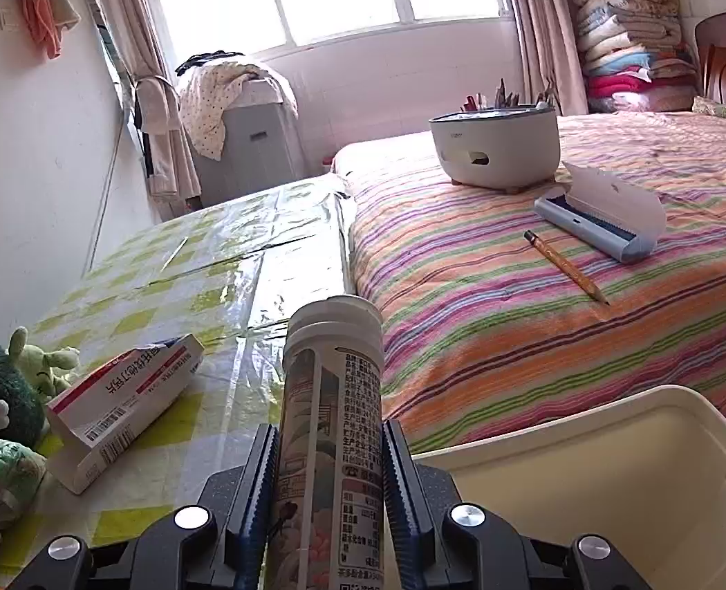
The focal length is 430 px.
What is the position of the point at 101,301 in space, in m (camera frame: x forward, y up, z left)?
(0.592, -0.002, 0.418)

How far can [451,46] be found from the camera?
7.855 ft

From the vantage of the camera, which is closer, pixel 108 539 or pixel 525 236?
pixel 108 539

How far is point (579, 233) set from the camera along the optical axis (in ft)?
1.258

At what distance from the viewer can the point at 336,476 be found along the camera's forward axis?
0.301 feet

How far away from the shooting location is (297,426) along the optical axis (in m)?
0.102

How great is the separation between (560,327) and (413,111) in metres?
2.587

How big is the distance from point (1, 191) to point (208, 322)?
82.8cm

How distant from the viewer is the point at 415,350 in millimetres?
325

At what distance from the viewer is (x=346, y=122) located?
8.405 ft

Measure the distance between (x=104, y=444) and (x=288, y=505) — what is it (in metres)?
0.224

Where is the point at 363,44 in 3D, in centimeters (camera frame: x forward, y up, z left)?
(236.0, 158.6, -3.4)

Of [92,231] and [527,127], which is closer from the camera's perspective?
[527,127]

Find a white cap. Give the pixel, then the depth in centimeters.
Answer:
(334,319), 12.4 centimeters

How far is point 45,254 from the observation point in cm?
88.5

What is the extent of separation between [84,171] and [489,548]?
1.473m

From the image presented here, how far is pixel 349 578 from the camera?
76 millimetres

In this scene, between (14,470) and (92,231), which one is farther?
(92,231)
